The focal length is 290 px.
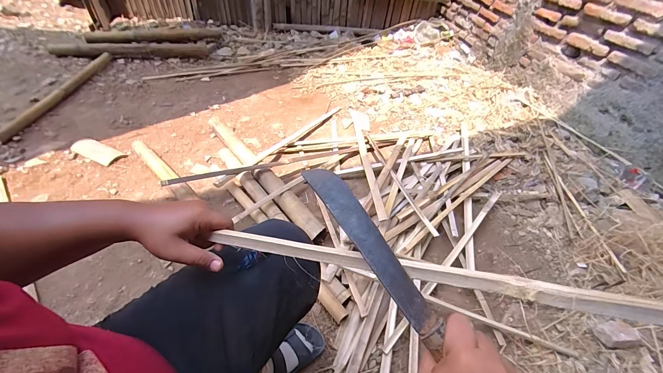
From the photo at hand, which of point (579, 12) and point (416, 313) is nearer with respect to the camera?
point (416, 313)

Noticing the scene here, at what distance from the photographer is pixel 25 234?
340 millimetres

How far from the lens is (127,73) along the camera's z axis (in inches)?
72.77

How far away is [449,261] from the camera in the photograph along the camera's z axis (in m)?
0.969

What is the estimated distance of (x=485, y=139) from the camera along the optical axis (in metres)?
1.447

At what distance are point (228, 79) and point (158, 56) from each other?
0.534 meters

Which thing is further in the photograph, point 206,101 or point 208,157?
point 206,101

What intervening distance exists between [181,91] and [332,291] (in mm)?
1479

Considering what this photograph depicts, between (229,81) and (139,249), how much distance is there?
1211mm

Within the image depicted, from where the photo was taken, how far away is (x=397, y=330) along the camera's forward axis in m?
0.773

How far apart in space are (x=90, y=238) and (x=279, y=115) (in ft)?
4.159

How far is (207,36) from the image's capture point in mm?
2104

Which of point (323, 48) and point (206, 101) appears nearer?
point (206, 101)

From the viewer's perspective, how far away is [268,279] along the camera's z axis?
43.7cm

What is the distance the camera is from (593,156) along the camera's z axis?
1.547m

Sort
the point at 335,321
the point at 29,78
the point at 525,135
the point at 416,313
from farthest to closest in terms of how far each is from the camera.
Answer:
the point at 29,78, the point at 525,135, the point at 335,321, the point at 416,313

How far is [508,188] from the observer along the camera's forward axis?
50.94 inches

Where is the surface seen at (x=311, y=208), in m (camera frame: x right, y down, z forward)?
(-0.075, 0.082, 1.095)

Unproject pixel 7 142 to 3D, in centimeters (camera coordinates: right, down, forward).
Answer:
(-140.1, -19.0, 127.1)

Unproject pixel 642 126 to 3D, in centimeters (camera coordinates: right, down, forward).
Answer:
(155.8, -30.1, 147.0)

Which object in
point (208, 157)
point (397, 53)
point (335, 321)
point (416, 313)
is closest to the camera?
point (416, 313)

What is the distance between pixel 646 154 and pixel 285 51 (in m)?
2.133

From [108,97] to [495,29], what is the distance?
102.97 inches
